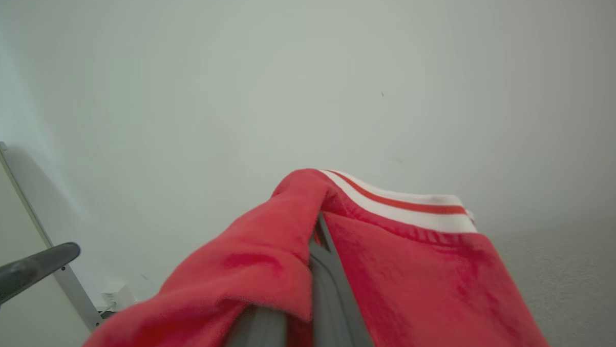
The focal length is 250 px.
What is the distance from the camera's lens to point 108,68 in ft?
2.133

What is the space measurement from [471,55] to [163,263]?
1029 millimetres

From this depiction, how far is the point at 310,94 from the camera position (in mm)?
599

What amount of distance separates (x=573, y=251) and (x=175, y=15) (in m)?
1.099

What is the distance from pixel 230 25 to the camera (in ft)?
1.902

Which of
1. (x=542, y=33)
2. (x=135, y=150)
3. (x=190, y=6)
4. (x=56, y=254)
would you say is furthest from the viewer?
(x=135, y=150)

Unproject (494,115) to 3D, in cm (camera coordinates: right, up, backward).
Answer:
(40.4, 12.6, -55.2)

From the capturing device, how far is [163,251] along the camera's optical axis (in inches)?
31.46

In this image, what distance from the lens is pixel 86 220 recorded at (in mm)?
814

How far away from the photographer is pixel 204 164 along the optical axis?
2.260ft

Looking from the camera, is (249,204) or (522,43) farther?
(249,204)

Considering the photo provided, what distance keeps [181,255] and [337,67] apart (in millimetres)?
725

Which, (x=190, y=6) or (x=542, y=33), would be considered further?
(x=190, y=6)

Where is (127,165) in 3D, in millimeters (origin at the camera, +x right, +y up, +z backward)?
(-530, 23, -727)

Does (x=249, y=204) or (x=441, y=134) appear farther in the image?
(x=249, y=204)

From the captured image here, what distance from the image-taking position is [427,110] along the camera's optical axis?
0.571 m

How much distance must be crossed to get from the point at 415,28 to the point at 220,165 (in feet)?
1.804

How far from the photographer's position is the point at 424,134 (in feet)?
1.921

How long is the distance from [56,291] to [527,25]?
1.352 metres

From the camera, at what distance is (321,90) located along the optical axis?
59.2cm

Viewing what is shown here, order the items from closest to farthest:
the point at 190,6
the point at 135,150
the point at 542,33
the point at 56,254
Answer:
the point at 56,254
the point at 542,33
the point at 190,6
the point at 135,150

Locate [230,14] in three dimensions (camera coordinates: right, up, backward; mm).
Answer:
(-171, 347, -573)

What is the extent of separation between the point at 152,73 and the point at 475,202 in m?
0.857
